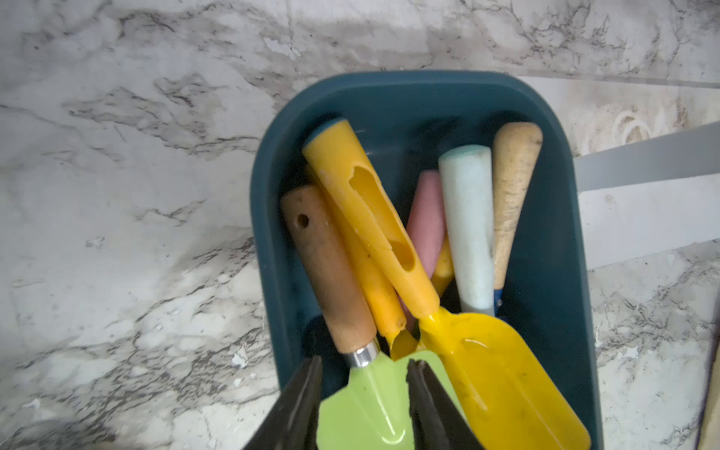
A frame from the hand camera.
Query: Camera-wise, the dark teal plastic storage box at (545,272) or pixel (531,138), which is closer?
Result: pixel (531,138)
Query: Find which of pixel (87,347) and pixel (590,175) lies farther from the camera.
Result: pixel (590,175)
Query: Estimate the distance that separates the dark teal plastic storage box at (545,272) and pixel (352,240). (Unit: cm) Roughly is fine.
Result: 12 cm
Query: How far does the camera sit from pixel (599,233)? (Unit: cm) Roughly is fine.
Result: 22 cm
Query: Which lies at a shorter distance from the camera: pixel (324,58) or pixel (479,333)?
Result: pixel (479,333)
